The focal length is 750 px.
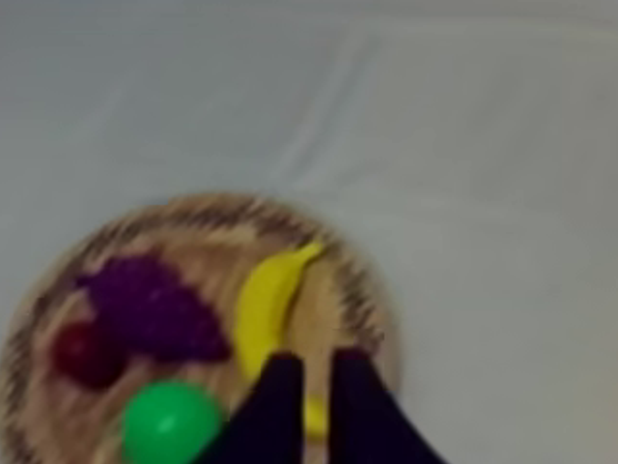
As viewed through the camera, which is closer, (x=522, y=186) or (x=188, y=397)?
(x=188, y=397)

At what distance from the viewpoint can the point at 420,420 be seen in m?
0.459

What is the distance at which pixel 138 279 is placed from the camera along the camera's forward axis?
0.507 m

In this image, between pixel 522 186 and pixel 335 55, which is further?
pixel 335 55

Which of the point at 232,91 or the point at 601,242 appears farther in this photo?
the point at 232,91

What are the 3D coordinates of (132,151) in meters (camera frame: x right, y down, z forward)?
(-0.154, -0.069, 0.640)

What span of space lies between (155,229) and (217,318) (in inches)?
3.99

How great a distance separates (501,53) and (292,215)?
0.770 feet

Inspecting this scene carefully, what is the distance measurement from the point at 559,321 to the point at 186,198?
0.977 feet

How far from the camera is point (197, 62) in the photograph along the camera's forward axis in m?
0.688

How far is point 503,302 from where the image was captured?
1.612ft

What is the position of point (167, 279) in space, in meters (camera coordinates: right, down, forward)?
(-0.096, 0.032, 0.506)

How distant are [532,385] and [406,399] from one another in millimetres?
80

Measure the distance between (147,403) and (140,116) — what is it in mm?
306

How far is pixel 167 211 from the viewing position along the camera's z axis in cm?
58.7

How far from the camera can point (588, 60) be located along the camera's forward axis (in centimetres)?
59.4

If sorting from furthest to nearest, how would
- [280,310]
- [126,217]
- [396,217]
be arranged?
[126,217], [396,217], [280,310]

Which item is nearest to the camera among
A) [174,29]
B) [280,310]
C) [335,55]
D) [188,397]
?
[188,397]

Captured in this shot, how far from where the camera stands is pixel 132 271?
20.16 inches

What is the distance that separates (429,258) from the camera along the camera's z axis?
20.55 inches

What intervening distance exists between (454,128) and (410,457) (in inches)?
20.34

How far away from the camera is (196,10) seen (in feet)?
2.410

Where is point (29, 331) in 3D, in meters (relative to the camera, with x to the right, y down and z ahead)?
(-0.217, 0.078, 0.553)
